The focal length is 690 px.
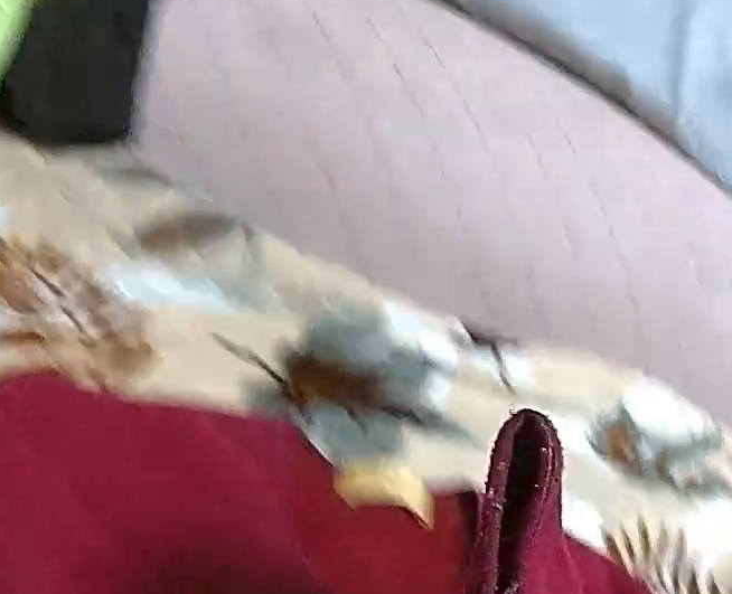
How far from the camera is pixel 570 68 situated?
1.725 ft

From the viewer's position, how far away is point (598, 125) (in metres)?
0.498

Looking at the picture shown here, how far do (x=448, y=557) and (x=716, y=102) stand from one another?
1.526ft

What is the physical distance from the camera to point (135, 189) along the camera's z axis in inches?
14.98

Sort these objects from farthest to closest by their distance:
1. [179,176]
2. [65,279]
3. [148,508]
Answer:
1. [179,176]
2. [65,279]
3. [148,508]

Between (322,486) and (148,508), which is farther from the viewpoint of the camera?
(322,486)

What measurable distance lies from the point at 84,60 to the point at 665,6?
17.12 inches

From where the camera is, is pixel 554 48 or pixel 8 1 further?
pixel 554 48

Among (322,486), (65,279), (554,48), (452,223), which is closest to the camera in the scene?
(322,486)

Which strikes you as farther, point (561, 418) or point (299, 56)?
point (561, 418)

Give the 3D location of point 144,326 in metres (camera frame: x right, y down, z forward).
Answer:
(-0.114, 0.010, 0.346)

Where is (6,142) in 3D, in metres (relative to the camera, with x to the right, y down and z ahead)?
(-0.210, -0.101, 0.359)

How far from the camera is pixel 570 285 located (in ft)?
1.510

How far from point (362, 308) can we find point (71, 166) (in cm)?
19.7

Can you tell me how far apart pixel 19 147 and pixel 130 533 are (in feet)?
0.815

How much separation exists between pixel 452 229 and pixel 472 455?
0.484ft

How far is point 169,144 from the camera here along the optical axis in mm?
388

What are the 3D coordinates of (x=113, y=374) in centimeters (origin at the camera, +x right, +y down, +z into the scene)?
(-11.3, 2.9, 29.3)

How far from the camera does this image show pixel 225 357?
354 mm

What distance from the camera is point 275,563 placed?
24.8 centimetres

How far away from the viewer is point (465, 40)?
46.9 cm

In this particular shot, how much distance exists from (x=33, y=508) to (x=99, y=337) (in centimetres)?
11.6

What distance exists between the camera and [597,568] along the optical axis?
12.85 inches
